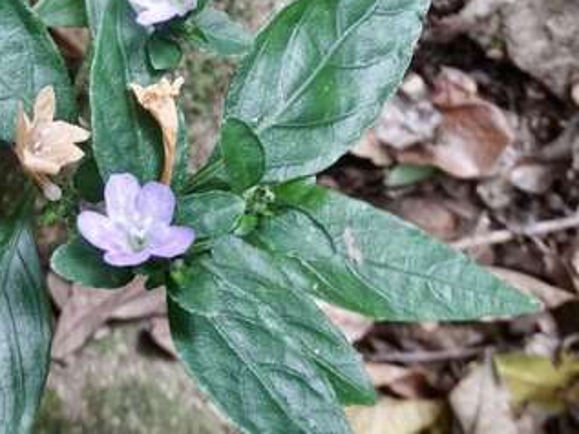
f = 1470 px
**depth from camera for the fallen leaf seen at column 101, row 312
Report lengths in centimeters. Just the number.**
40.9

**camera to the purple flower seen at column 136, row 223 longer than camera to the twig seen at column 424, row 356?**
No

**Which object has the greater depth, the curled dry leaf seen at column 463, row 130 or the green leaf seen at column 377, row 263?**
curled dry leaf

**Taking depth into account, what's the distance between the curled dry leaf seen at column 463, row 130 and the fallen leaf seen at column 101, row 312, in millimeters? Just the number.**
123

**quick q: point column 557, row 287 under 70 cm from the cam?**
Yes

